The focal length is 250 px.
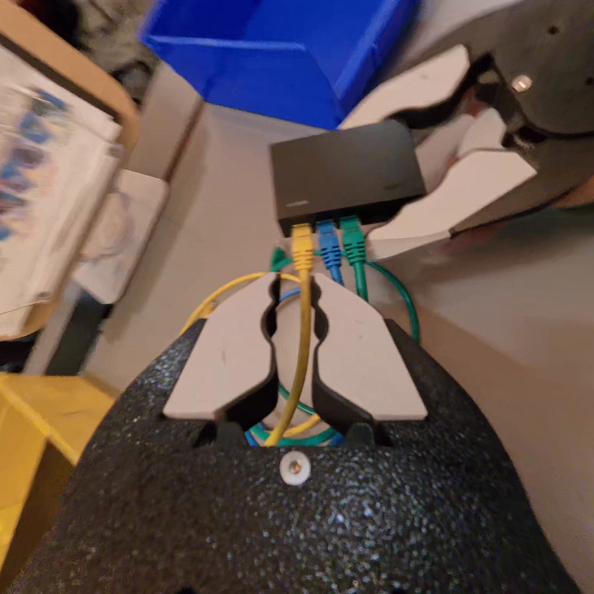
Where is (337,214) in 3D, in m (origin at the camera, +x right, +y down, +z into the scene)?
(0.023, -0.048, 0.144)

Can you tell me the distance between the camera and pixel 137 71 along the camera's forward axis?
2011 mm

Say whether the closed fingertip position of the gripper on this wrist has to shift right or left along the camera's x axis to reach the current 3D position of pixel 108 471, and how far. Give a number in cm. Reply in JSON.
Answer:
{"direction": "left", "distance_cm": 3.9}

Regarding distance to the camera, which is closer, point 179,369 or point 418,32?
point 179,369

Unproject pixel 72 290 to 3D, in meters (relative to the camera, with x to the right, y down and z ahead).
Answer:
(-0.423, -0.013, 0.470)

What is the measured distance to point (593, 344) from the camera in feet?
0.569

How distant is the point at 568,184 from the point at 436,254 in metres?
0.120

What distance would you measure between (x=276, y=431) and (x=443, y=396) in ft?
0.327

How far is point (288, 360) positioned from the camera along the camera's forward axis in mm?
266

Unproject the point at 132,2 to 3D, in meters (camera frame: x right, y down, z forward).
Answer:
(-1.513, -2.717, 2.297)

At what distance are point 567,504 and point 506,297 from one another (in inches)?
5.53

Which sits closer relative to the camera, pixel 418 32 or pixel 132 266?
pixel 418 32

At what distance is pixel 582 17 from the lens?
0.106 m

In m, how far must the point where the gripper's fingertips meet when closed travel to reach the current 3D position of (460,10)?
0.355

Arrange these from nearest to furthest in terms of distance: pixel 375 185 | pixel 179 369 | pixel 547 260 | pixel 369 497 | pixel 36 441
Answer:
1. pixel 369 497
2. pixel 179 369
3. pixel 375 185
4. pixel 547 260
5. pixel 36 441

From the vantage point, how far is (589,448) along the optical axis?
16.4cm

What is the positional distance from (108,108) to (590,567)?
0.575m

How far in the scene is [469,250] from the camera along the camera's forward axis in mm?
216

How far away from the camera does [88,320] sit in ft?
1.409

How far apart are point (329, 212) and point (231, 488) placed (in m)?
0.130

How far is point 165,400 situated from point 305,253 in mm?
103

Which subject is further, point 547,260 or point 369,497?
point 547,260

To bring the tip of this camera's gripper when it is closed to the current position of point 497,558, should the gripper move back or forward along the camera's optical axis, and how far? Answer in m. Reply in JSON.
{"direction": "back", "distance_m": 0.104}

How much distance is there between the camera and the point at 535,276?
19.4 centimetres

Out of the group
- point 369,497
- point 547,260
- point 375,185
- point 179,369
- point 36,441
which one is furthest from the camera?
point 36,441

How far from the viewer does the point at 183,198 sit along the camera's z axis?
15.29 inches

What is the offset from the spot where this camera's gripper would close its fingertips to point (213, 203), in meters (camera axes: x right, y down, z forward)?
(-0.120, -0.124, 0.216)
